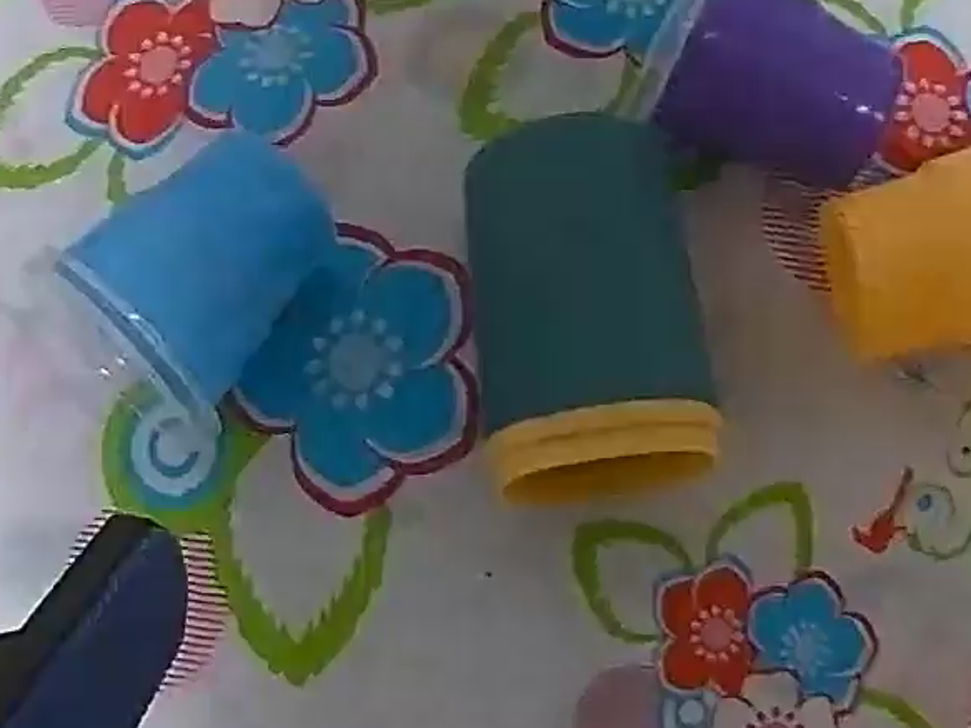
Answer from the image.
If you had to point to where the purple cup isn't, would you point left or right of centre?
Options: left | right
Answer: left
Would it be wrong to say the purple cup is in the left half of the picture?
Options: no | yes
Answer: yes
